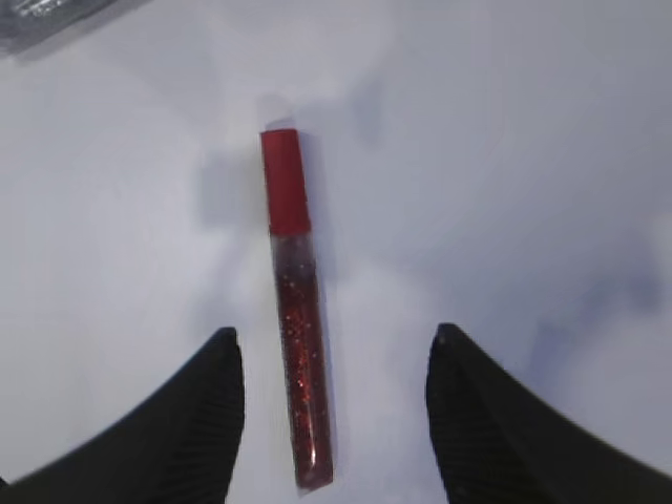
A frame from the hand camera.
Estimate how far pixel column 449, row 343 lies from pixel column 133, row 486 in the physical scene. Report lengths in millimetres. Roughly 65 millimetres.
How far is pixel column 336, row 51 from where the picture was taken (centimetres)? Somewhere near 16.0 centimetres.
